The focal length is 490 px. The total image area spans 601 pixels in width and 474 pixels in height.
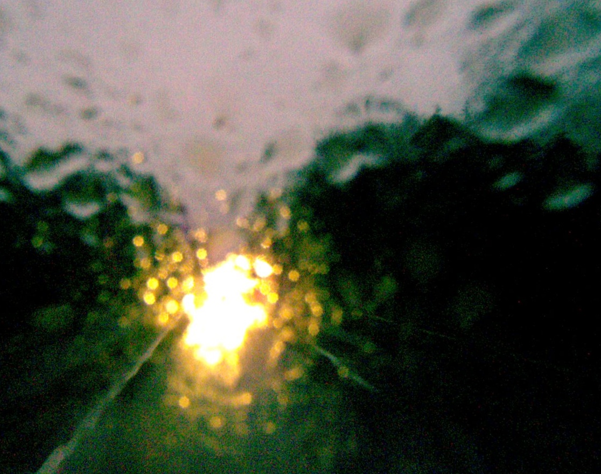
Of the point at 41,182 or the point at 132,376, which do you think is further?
the point at 41,182

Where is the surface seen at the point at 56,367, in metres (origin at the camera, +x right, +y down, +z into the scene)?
(-4.89, 2.62, 9.12)

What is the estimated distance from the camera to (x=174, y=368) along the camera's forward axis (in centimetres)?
839

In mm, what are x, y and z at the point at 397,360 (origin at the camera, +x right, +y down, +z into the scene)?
(1786, 2307, 9406)

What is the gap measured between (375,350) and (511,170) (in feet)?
50.0

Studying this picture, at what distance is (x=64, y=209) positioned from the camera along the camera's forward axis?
25.4 metres

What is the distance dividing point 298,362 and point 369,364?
126 cm

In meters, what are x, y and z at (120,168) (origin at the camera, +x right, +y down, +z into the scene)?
(-20.47, -7.98, 54.39)

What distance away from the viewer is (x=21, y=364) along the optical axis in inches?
372

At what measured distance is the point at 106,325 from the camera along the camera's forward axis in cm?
1703

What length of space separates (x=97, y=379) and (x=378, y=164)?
130 ft

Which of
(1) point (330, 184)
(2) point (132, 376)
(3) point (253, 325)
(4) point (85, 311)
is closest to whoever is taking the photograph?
(2) point (132, 376)

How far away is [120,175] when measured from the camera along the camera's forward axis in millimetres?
53995

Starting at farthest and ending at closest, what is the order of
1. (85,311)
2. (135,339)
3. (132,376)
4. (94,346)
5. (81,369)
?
(85,311), (135,339), (94,346), (81,369), (132,376)

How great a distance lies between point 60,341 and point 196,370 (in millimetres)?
6960

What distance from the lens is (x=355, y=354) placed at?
10044 millimetres

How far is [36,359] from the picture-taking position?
32.7ft

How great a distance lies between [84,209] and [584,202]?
26473mm

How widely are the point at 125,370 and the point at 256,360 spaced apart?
244 cm

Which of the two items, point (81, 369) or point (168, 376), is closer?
point (168, 376)

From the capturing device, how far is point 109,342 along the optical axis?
12.5 m

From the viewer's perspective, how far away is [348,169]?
154ft

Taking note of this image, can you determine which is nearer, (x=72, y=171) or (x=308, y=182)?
(x=72, y=171)
